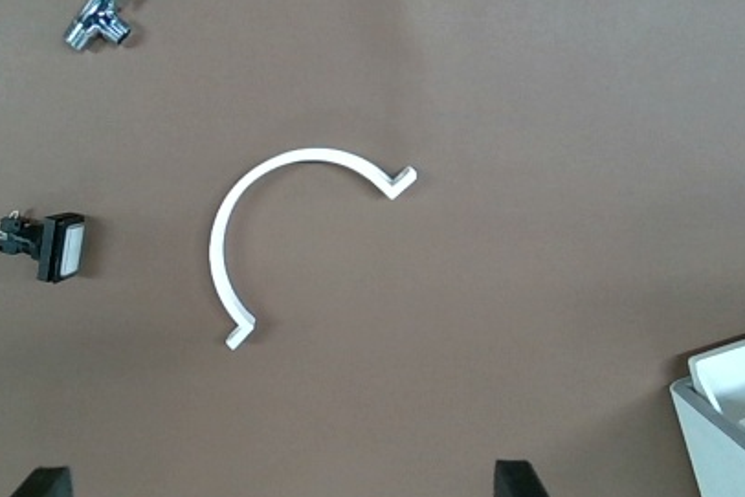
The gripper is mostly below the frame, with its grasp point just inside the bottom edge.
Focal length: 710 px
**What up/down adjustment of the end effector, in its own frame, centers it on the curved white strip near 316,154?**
7.0 cm up

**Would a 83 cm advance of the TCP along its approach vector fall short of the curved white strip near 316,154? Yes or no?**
No

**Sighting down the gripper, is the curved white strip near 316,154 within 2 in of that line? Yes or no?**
No

